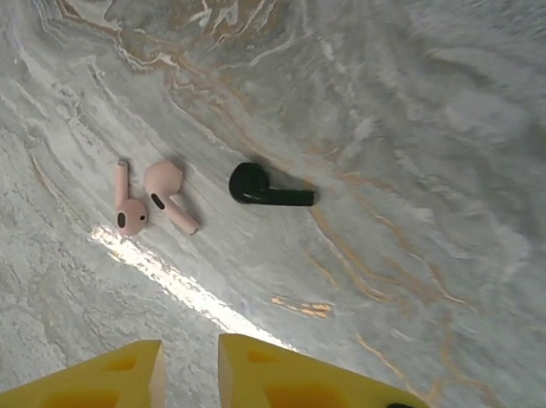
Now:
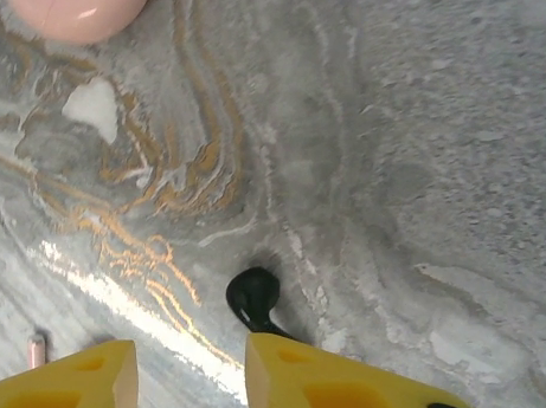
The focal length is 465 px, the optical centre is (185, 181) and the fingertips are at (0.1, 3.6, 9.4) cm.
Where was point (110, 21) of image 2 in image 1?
out of view
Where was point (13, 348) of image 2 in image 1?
[102, 178]
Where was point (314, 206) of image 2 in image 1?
[341, 16]
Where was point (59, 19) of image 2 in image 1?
out of view
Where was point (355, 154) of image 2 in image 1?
out of view
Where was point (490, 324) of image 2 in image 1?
[495, 90]
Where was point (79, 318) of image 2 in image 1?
[154, 143]
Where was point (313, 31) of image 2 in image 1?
out of view
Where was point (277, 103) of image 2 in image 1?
out of view
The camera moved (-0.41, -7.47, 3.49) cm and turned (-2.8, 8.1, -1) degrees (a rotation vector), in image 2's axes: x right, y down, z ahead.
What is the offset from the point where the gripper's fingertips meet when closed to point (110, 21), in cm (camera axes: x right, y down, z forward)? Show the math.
Same point in image 1: out of view, so can't triangulate
Depth ≈ 13.2 cm
Right of the camera = (x - centre x) × depth / focal length = (110 - 185) × 13.2 / 465 = -2.1 cm
Down from the camera = (y - centre y) × depth / focal length = (21 - 181) × 13.2 / 465 = -4.5 cm
Offset = (right, down, depth) - fingertips = (-2.1, -4.5, 13.2) - (0.1, 3.6, 9.4) = (-2.2, -8.1, 3.8) cm
Between the fingers? no
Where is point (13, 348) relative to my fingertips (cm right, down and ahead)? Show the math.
Same point in image 1: (102, 178)
Lens distortion: small
Corrected for the turn = (102, 178) rotated by (2.8, -8.1, 1) degrees = (32, 153)
Disparity in y = 153 - 348 = -195 px
Pixels from centre = 153 - 181 = -28 px
Depth = (focal length × move down - pixels from centre × move ahead) / disparity = (465 × (-7.47) - (-28) × 3.49) / (-195) = (-3473.55 - (-97.72)) / (-195) = -3375.83 / (-195) = 17.3 cm
Right of the camera = (x - centre x) × depth / focal length = (13 - 185) × 17.3 / 465 = -6.4 cm
Down from the camera = (y - centre y) × depth / focal length = (348 - 181) × 17.3 / 465 = 6.2 cm
Offset = (right, down, depth) - fingertips = (-6.4, 6.2, 17.3) - (0.1, 3.6, 9.4) = (-6.5, 2.6, 7.9) cm
Between the fingers? no
